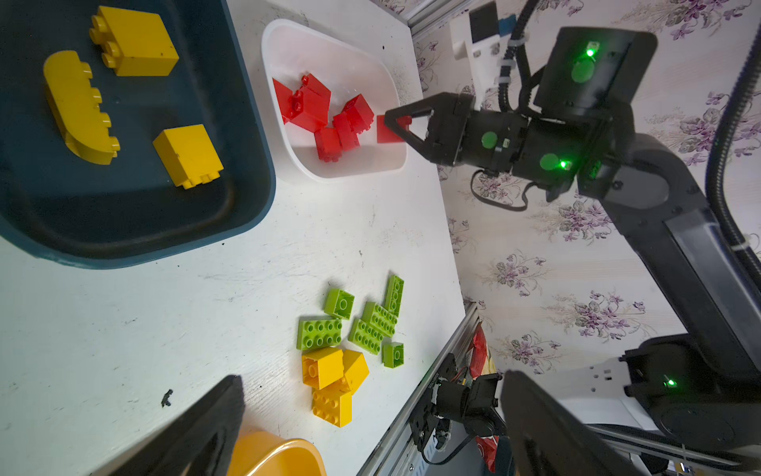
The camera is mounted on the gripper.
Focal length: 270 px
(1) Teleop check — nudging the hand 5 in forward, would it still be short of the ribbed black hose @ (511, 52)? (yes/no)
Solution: Yes.
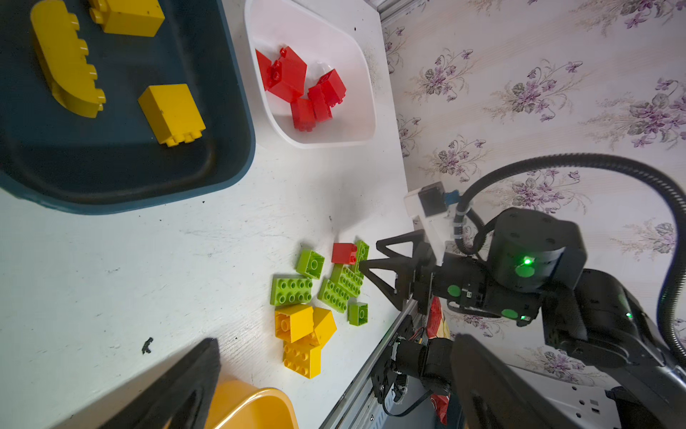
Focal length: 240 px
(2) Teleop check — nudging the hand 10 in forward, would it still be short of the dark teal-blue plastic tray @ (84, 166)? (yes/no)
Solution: No.
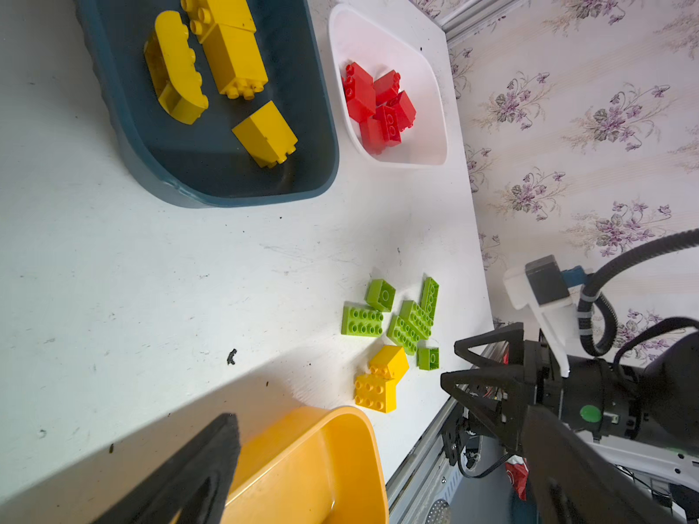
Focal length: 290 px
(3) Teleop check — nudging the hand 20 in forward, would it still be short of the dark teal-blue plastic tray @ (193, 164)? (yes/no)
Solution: No.
